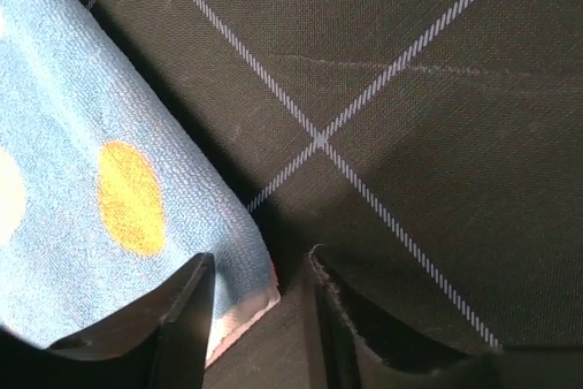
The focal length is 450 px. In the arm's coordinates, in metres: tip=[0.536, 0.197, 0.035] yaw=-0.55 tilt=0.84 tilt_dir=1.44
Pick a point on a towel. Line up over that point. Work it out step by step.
Towel: pixel (45, 143)
Going straight down, the gripper lands at: (262, 262)
Offset right in the image ≈ -0.106 m
Offset up in the image ≈ 0.041 m
Image right, in the arm's axes = (cos(yaw), sin(yaw)) = (cos(-0.55), sin(-0.55)) = (0.853, -0.523)
Image up, in the arm's axes = (-sin(yaw), cos(yaw)) = (0.523, 0.853)
Move = offset right × image right + offset up × image up = -0.106 × (0.853, -0.523) + 0.041 × (0.523, 0.853) = (-0.069, 0.090) m
New position = tip + move = (0.536, 0.197) + (-0.069, 0.090) = (0.467, 0.287) m
Length of the move = √((-0.069)² + 0.090²) = 0.113 m
Already lined up (within 0.02 m)? 0.113 ≥ 0.02, so no
